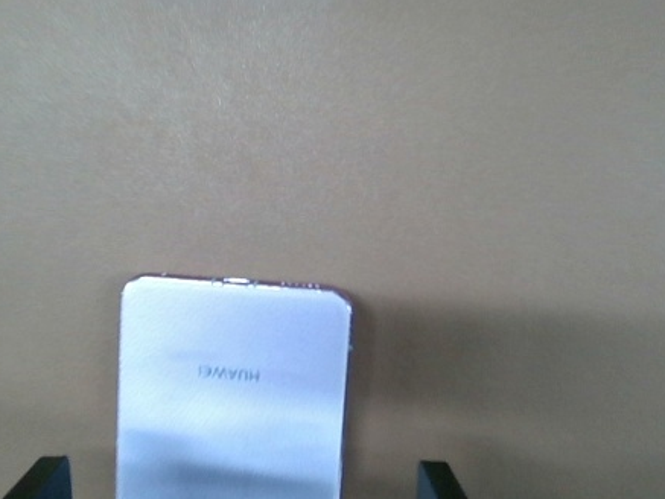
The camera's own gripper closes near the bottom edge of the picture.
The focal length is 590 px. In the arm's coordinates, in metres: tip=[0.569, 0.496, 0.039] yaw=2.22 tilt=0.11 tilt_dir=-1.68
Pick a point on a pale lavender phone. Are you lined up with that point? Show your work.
Pale lavender phone: at (233, 411)
Spot straight below the gripper: (260, 443)
Error right in the image ≈ -0.008 m
Error up in the image ≈ 0.011 m
Image right, in the arm's axes = (cos(yaw), sin(yaw)) = (cos(2.22), sin(2.22)) = (-0.605, 0.797)
Image up, in the arm's axes = (-sin(yaw), cos(yaw)) = (-0.797, -0.605)
Move = error right × image right + error up × image up = -0.008 × (-0.605, 0.797) + 0.011 × (-0.797, -0.605) = (-0.004, -0.013) m
New position = tip + move = (0.569, 0.496) + (-0.004, -0.013) = (0.565, 0.483) m
Length of the move = √((-0.004)² + (-0.013)²) = 0.014 m
Lined up (within 0.02 m)? 0.014 < 0.02, so yes
